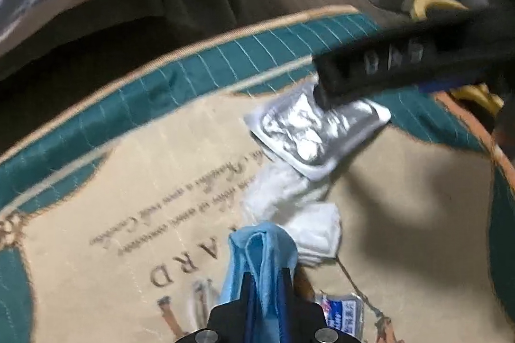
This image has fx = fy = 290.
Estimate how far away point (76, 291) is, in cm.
15.5
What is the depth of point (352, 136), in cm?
19.3
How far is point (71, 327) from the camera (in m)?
0.145
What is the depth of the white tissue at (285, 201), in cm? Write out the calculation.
True size ≈ 6.4 cm
Edges: (254, 179), (339, 240)
Size in pixels = √((339 - 254)² + (240 - 179)²) = 105 px
Depth = focal length × true size / size in pixels = 290 × 6.4 / 105 = 17.7 cm
